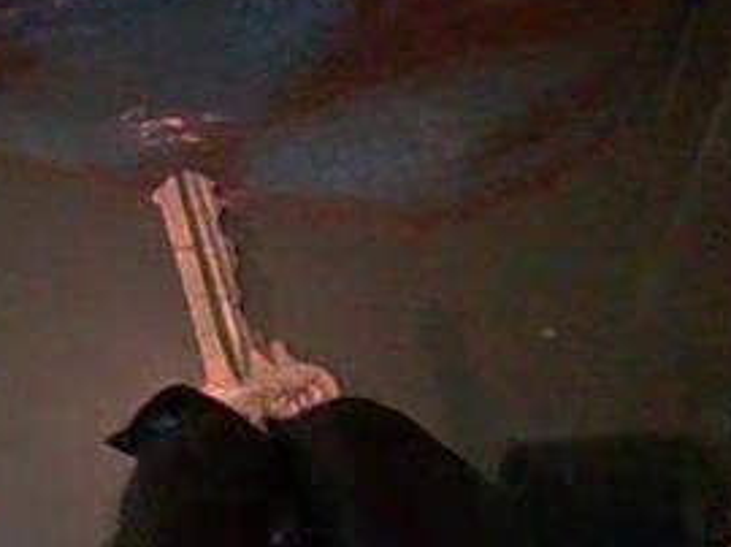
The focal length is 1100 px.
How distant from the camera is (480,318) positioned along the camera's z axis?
0.418ft

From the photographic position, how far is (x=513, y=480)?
0.12m

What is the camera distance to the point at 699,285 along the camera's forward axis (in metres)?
0.13

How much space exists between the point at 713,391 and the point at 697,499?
0.039ft

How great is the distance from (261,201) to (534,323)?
0.04 metres

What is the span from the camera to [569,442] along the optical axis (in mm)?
123

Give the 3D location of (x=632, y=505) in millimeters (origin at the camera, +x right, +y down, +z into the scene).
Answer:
(28, 25, 120)

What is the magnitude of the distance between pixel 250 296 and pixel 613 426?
0.141ft

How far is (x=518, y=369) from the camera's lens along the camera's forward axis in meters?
0.13

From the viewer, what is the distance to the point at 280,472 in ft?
0.29

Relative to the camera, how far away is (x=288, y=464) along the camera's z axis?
0.09 metres

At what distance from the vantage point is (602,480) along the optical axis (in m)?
0.12

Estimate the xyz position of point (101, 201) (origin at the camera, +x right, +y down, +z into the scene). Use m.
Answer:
(-0.032, -0.009, 0.130)

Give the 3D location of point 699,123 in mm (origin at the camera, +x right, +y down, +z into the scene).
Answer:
(37, -17, 134)

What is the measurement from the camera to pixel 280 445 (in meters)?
0.09

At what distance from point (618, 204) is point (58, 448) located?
0.07 metres

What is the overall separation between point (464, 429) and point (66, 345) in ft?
0.15
